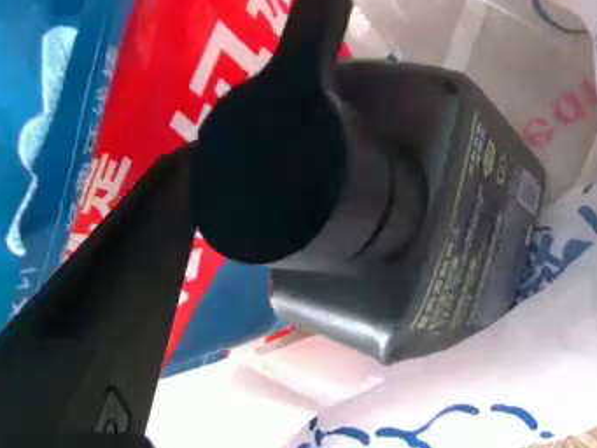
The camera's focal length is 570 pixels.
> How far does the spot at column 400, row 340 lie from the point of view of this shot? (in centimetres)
11.3 centimetres or so.
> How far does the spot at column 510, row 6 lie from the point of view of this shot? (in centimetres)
18.5 centimetres or so.
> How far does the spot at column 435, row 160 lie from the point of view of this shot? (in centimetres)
10.5 centimetres or so.
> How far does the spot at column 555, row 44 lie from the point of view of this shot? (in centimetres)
18.1 centimetres or so.
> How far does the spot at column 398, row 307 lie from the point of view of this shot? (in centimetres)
10.8 centimetres or so.
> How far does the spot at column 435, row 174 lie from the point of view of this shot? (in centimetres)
10.5 centimetres or so.
